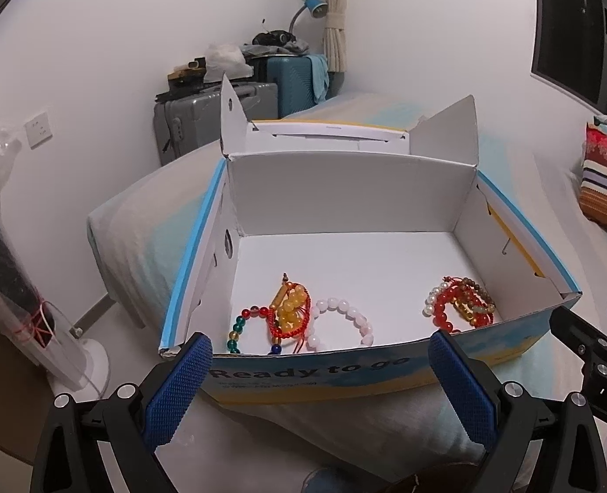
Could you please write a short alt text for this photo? A gripper with blue pads faces an open box of beaded bracelets in a bedroom.
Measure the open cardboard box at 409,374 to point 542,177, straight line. approximately 1099 mm
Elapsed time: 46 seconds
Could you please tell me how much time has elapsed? The elapsed time is 46 seconds.
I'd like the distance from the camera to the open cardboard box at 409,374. approximately 172 mm
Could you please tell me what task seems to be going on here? Sorting or handling beaded bracelets
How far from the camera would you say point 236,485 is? approximately 469 mm
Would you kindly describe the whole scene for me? An open cardboard box with a white interior sits on a bed, holding several colourful beaded bracelets in separate groups. Two dark gripper jaws with blue textured pads reach in from the bottom of the view. Suitcases and a blue lamp can be seen in the background against a white wall.
